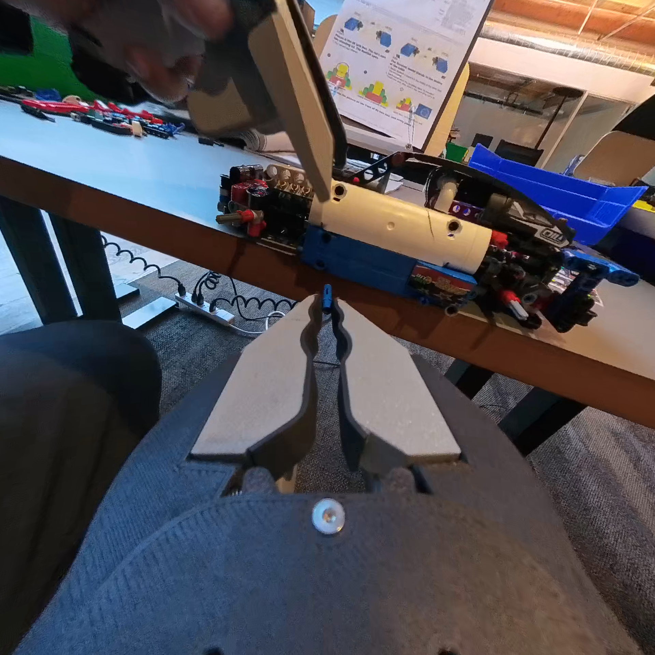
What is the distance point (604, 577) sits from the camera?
2.328 feet

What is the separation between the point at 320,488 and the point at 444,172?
771 millimetres

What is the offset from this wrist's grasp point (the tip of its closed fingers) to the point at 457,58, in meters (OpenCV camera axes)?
(0.277, -0.559, 0.432)

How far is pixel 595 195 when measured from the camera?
55.1 centimetres

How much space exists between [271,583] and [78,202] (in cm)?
26.9

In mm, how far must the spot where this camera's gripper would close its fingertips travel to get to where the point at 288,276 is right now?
48

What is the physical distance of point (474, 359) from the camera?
181 mm

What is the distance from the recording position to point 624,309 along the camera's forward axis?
0.256 meters

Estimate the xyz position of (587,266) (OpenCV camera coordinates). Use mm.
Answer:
(135, -31, 143)

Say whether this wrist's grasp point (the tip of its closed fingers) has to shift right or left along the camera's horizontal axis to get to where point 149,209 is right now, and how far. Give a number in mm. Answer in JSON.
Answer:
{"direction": "left", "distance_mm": 122}

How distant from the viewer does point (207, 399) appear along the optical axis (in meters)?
0.078

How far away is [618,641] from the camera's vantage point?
40 mm

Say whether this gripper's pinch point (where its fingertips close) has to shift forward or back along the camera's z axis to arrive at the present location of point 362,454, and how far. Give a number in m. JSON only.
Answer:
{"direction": "back", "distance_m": 0.081}

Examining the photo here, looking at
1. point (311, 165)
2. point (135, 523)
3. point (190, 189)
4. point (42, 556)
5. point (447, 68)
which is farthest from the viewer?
point (447, 68)

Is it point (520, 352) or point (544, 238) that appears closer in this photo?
point (544, 238)

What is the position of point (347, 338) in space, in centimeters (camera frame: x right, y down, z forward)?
(0.8, 0.4, 10.4)

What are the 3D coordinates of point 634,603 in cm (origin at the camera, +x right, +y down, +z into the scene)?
(75.7, 68.1, 67.8)

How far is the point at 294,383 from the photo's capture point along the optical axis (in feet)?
0.274

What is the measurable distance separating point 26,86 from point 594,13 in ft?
25.230

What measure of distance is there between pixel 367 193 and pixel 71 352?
26.2cm

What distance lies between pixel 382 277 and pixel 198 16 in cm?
13.7

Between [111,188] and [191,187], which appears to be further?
[191,187]

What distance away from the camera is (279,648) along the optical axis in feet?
0.120

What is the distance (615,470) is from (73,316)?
6.596 feet

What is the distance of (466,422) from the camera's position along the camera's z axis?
0.236 feet

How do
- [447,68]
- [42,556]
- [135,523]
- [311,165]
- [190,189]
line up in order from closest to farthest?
[135,523] → [311,165] → [42,556] → [190,189] → [447,68]

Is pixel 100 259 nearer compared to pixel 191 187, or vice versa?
pixel 191 187
